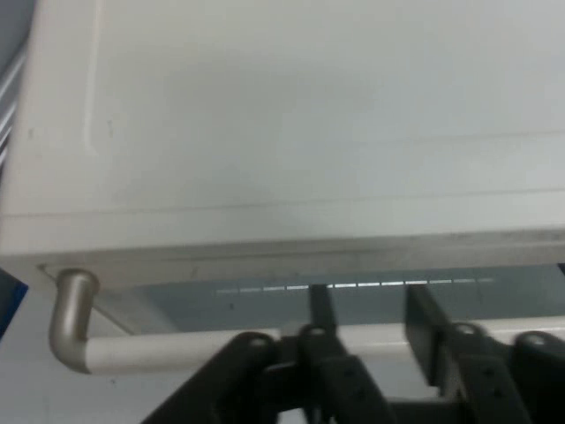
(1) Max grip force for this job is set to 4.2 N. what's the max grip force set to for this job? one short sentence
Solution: The max grip force is set to 4.2 N.
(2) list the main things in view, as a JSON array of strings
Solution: ["white panel", "horizontal bar with metallic elbow", "row of small slots", "black gripper"]
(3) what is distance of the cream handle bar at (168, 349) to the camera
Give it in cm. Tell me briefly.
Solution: Maybe 26.3 centimetres.
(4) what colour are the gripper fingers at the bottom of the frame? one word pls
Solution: Black
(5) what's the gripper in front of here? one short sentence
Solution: It's in front of a pale appliance-like front with a horizontal bar across it.
